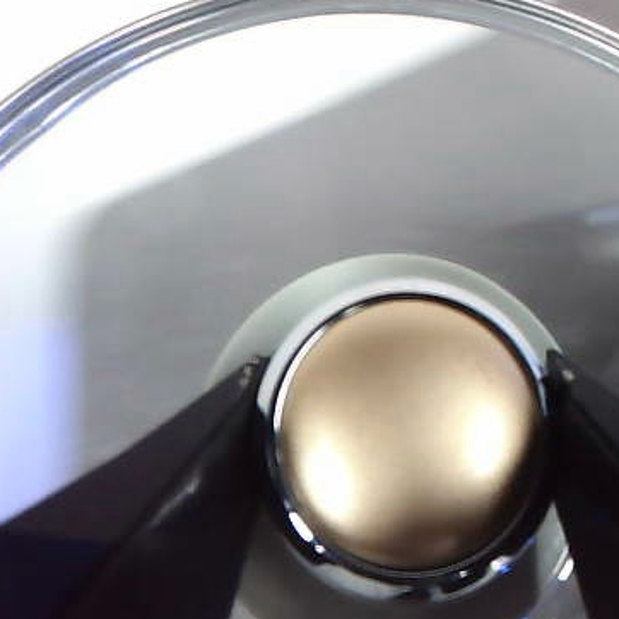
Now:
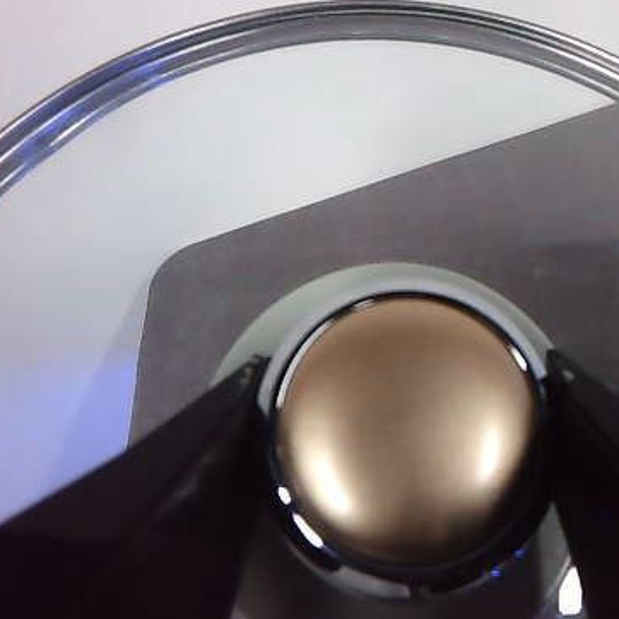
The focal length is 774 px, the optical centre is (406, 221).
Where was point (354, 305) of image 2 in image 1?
moved
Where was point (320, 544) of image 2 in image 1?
moved
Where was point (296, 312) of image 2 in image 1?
moved
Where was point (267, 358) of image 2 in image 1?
on the gripper
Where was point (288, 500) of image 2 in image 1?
moved
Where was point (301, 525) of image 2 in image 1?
moved
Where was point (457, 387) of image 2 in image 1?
moved
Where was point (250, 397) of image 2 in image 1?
on the gripper
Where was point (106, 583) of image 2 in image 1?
on the gripper
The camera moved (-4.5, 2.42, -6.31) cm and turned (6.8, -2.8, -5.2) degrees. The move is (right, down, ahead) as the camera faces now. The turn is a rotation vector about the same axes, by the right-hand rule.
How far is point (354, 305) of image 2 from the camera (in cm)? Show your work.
Same point in image 1: it moved, so can't triangulate
Depth by eye ≈ 11.9 cm
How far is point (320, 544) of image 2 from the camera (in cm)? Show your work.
Same point in image 1: it moved, so can't triangulate
Depth by eye ≈ 10.8 cm
